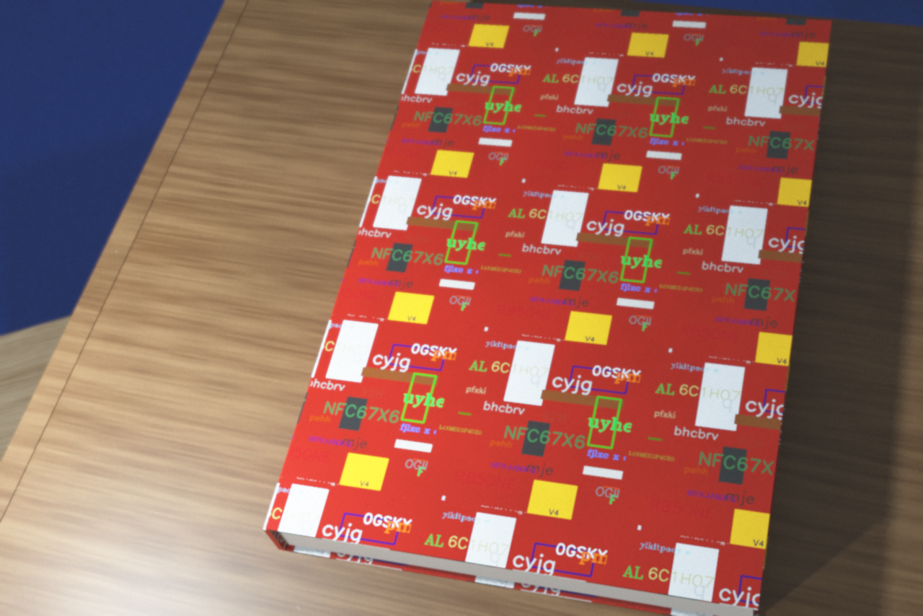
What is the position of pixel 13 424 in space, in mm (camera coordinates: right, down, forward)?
(-324, 84, 972)

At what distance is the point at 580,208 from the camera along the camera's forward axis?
1.501 ft

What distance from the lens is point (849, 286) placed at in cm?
44.5

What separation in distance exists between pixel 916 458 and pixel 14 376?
749 mm

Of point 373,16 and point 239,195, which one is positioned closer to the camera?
point 239,195

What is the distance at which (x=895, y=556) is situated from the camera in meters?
0.396

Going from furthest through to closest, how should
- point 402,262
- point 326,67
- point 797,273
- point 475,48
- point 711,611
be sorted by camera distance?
point 326,67 > point 475,48 > point 402,262 > point 797,273 > point 711,611

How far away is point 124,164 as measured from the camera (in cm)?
229.2

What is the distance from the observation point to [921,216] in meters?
0.454

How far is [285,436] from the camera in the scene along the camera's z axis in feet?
1.485

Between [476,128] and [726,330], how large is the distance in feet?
0.400

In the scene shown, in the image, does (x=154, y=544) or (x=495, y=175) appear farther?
(x=495, y=175)

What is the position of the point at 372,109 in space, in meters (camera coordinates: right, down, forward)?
(-0.035, -0.077, 0.522)

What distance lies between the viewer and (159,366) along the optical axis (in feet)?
1.562

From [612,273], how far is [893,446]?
0.339ft

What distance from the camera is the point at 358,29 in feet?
1.788

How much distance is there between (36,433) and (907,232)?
0.307m

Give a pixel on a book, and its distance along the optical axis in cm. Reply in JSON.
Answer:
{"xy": [570, 310], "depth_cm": 43.7}
